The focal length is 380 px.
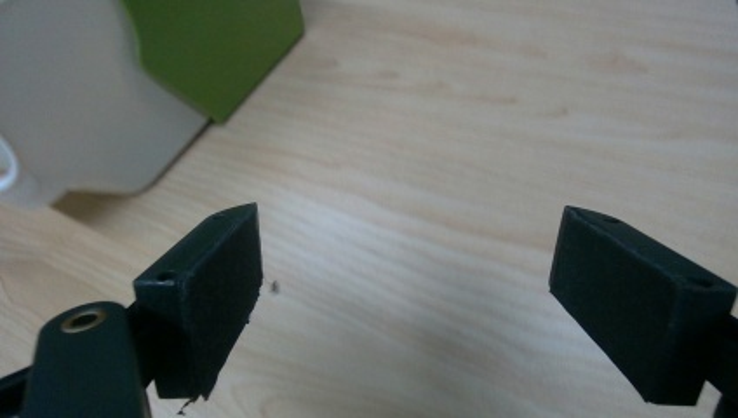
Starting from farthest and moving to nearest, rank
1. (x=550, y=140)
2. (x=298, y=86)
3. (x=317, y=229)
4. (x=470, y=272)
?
1. (x=298, y=86)
2. (x=550, y=140)
3. (x=317, y=229)
4. (x=470, y=272)

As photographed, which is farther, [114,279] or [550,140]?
[550,140]

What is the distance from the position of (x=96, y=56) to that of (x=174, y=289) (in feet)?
0.556

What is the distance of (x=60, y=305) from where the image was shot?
19.1 cm

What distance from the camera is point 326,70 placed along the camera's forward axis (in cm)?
28.8

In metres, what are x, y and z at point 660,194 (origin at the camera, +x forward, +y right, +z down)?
(0.205, 0.159, -0.008)

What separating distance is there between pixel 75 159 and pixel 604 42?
1.160ft

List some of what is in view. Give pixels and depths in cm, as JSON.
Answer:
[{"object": "box wall", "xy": [79, 105], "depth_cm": 17.5}, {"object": "lid", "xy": [216, 47], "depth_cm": 23.3}]

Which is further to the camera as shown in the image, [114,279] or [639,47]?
[639,47]

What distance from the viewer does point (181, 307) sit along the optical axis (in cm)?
6.3

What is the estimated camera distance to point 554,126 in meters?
0.239

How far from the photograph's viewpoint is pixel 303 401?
15.9 cm

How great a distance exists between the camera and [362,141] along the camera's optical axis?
0.794 feet

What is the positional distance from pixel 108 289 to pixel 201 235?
15.8 cm

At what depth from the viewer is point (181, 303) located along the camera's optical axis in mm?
63

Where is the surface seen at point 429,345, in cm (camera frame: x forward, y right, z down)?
(16.8, 2.7, 6.1)

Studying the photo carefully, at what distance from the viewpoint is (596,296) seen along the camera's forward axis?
8.0 cm

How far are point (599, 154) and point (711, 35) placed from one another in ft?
0.540
